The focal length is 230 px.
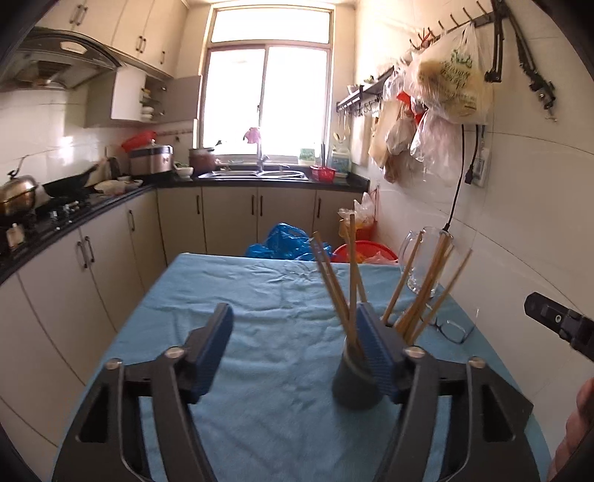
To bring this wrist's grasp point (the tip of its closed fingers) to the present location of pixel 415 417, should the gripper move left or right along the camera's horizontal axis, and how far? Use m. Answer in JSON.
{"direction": "right", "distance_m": 0.035}

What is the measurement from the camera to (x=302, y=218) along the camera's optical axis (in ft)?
4.822

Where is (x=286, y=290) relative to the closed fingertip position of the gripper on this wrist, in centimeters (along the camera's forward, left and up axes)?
(33.8, 1.8, -5.6)

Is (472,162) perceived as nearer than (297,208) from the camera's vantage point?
Yes

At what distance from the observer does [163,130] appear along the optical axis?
62.50 inches

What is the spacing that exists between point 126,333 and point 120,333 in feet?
0.040

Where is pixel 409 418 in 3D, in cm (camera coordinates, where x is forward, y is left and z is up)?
(4.5, -3.3, -4.9)

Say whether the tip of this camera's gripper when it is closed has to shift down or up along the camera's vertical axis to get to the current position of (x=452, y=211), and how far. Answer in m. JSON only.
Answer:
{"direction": "up", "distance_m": 0.151}

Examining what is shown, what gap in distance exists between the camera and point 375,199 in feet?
4.227

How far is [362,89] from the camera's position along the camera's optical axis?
107.6cm

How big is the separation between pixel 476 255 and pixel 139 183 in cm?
169.7

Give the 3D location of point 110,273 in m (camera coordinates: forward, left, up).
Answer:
(0.883, 0.945, -0.133)

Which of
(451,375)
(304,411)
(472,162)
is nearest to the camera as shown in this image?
(451,375)

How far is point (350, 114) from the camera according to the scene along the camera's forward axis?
157.9 cm

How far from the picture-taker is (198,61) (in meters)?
1.367

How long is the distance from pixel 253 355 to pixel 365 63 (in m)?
1.888

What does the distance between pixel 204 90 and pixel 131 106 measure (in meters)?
0.732

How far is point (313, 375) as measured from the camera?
28.3 cm

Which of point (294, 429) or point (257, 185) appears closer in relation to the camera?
point (294, 429)

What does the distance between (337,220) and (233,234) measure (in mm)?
694

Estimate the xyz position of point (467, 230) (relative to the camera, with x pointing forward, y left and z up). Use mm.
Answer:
(555, -527, 51)

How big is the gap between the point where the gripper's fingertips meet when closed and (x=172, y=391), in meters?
0.086

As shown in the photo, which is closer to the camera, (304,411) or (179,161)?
(304,411)

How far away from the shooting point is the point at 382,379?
7.6 cm

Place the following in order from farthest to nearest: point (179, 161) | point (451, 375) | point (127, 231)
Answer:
point (179, 161) → point (127, 231) → point (451, 375)

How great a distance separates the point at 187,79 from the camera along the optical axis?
4.674 feet

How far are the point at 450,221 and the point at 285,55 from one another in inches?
76.41
